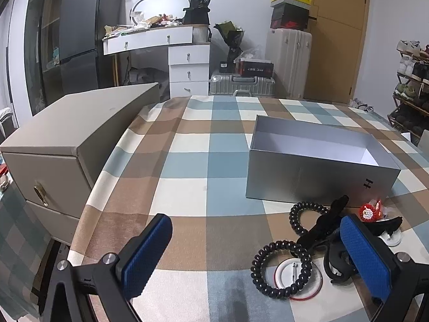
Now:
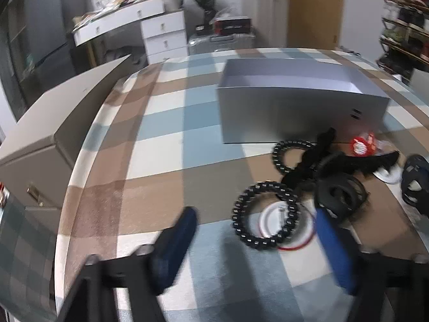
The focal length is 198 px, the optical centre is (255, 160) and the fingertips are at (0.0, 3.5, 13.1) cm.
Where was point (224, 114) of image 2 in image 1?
[251, 172]
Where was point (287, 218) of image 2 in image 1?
[300, 274]
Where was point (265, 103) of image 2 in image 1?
[291, 168]
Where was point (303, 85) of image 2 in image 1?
[326, 154]
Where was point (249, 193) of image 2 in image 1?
[268, 249]
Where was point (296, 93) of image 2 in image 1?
[319, 163]
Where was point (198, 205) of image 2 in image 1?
[220, 254]
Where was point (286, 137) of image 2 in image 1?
[303, 199]
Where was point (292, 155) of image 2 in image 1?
[308, 216]
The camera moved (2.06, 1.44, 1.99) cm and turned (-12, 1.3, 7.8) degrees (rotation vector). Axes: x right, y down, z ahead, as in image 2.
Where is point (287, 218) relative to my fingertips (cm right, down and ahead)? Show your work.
Same point in image 1: (300, 274)
Lens distortion: too large to triangulate
Estimated depth ≈ 13.1 cm
Right of the camera ≈ 2.2 cm
Down from the camera ≈ 4.0 cm
From the fingertips = (right, down, depth) − fingertips = (2.2, 4.0, 13.1) − (0.0, 3.5, 13.1) = (2.2, 0.5, 0.0) cm
Between the fingers? maybe
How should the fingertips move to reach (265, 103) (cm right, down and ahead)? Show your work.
Same point in image 1: (291, 168)
Lens distortion: small
Corrected for the turn = (291, 168) rotated by (12, -1.3, -7.8) degrees = (285, 122)
Parallax in x = 285 − 265 = 20 px
Pixels from centre = 285 − 255 = 30 px
Depth = (focal length × move right − pixels from centre × move ahead) / parallax = (198 × 2.06 − 30 × 1.99) / 20 = (407.88 − 59.7) / 20 = 348.18 / 20 = 17.4 cm
Right of the camera ≈ 0.9 cm
Down from the camera ≈ -5.2 cm
From the fingertips = (right, down, depth) − fingertips = (0.9, -5.2, 17.4) − (0.0, 3.5, 13.1) = (0.9, -8.7, 4.3) cm
Between the fingers? no
